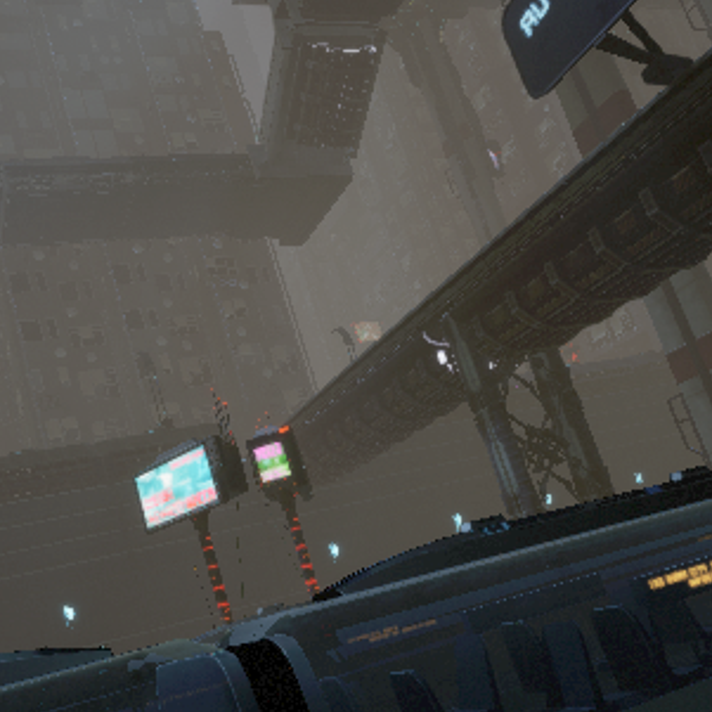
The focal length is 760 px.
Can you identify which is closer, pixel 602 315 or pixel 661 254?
pixel 661 254

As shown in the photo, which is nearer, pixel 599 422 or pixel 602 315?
pixel 602 315

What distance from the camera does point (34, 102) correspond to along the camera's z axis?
47996 mm

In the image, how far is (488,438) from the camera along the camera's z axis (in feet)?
72.2

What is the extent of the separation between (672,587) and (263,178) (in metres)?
35.0

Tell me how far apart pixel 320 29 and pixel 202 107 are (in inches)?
754

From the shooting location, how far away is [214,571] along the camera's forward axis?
17092 mm

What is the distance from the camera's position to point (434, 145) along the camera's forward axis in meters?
84.3

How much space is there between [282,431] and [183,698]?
12750mm

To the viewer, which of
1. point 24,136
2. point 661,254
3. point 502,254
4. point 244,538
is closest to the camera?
point 661,254

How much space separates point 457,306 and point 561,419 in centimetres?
476

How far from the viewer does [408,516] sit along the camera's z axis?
114 ft

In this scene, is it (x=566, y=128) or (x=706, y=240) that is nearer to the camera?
(x=706, y=240)

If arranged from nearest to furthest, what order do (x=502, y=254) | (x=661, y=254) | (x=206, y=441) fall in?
(x=206, y=441), (x=661, y=254), (x=502, y=254)

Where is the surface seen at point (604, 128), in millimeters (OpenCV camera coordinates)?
(8243, -7603, 30668)

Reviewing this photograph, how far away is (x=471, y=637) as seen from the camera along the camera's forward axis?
24.1ft

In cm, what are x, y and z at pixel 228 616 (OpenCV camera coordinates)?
(-293, 606, 1678)

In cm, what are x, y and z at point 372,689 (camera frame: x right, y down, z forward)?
(29, 542, 1193)

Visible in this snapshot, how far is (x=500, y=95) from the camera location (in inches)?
2936

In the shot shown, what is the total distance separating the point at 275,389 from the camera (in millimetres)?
45351

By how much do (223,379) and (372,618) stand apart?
62.6ft

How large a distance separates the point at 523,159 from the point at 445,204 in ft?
29.7

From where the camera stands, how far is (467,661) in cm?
736
